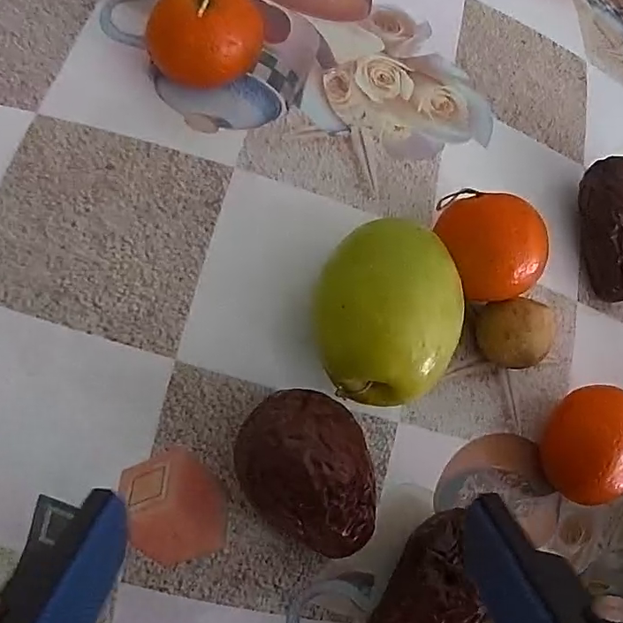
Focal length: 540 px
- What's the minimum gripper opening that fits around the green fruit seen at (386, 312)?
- 3.8cm.
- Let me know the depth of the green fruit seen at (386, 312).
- 12.5cm.
